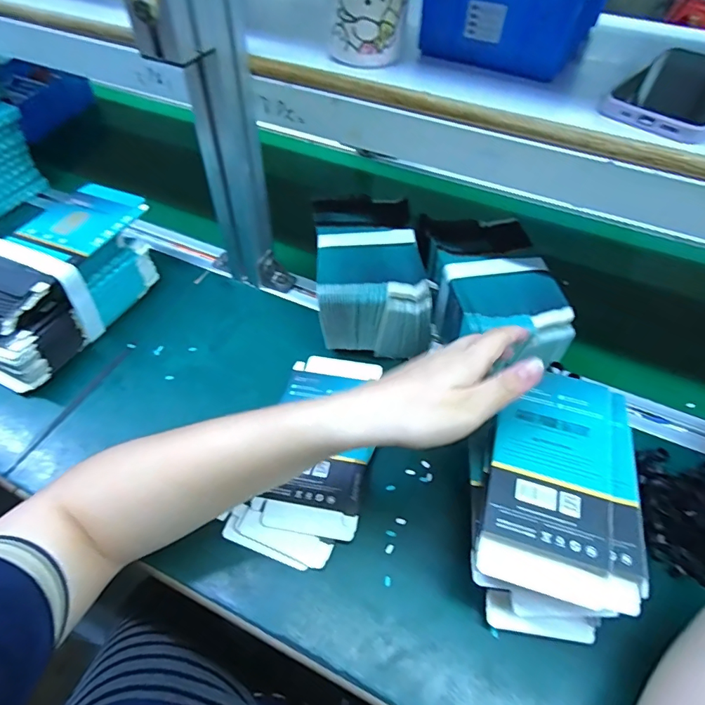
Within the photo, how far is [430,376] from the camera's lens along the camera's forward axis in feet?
0.979

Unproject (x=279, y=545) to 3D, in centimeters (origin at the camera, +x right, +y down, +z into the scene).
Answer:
(-5.9, 15.5, 36.3)

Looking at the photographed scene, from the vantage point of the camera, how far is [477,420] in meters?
0.288

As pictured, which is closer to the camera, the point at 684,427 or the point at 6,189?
the point at 684,427

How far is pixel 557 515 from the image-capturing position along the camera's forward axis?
0.957 feet

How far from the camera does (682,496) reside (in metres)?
0.380

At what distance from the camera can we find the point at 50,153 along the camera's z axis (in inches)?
31.14

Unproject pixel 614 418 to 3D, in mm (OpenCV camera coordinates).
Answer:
(193, 49, 335)

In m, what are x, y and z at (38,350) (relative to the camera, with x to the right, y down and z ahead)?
(-0.293, -0.002, 0.424)

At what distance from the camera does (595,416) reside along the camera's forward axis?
33.3cm

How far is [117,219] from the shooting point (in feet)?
1.573

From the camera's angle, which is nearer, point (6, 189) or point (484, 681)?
point (484, 681)

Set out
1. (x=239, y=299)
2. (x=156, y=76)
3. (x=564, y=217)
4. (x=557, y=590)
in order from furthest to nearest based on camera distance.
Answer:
1. (x=564, y=217)
2. (x=239, y=299)
3. (x=156, y=76)
4. (x=557, y=590)

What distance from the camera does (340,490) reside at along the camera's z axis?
0.383 metres

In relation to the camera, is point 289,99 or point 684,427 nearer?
point 289,99

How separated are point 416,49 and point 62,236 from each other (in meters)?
0.386

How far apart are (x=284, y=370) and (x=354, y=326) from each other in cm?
8.4

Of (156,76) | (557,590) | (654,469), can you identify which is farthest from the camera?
(156,76)

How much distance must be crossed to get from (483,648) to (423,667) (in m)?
0.046

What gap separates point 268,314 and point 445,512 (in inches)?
11.24

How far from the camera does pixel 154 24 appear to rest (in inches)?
12.24

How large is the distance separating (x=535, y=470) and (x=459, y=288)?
0.600 feet

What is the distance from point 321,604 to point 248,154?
399mm
